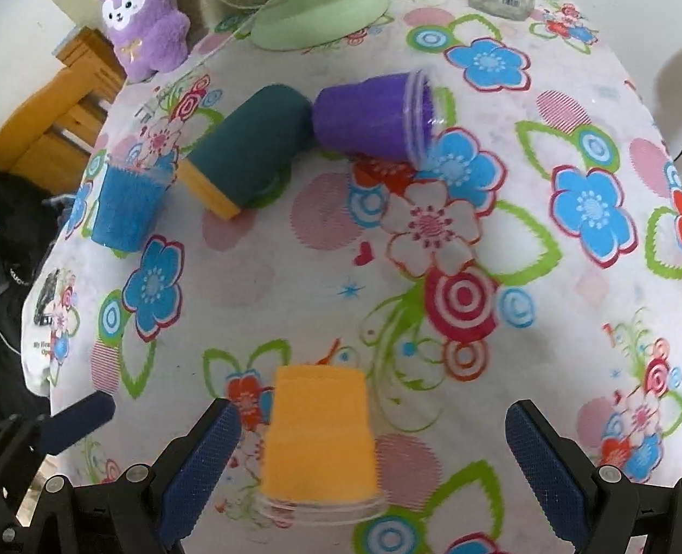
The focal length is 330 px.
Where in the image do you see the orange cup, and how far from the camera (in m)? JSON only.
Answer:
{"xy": [320, 431], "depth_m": 0.159}

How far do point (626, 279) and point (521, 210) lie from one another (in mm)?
100

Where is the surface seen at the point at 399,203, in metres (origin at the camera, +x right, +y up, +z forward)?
(0.042, 0.055, 0.238)

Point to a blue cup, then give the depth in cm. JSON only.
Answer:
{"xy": [126, 204], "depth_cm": 25.5}

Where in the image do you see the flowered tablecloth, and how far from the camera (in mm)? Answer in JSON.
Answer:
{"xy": [277, 274], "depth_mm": 248}

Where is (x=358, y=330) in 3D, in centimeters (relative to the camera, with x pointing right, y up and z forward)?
(1.1, -3.6, 22.2)

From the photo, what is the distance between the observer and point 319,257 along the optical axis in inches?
9.55

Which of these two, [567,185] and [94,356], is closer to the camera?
[567,185]

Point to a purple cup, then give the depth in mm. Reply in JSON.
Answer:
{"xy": [375, 117], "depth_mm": 197}

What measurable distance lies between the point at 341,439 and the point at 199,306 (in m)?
0.17

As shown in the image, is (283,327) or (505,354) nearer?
(505,354)

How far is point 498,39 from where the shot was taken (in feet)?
0.87

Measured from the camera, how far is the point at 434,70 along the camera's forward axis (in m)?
0.27

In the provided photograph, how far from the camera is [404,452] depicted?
193mm

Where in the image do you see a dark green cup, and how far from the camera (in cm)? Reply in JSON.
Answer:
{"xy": [251, 155], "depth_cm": 23.2}

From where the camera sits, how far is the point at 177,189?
302 mm

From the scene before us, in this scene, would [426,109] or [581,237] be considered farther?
[426,109]

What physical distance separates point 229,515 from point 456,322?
0.23 m

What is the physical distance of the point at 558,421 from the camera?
0.17m

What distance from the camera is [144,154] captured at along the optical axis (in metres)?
0.34

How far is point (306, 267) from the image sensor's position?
9.57 inches

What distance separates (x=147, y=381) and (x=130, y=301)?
0.08 m
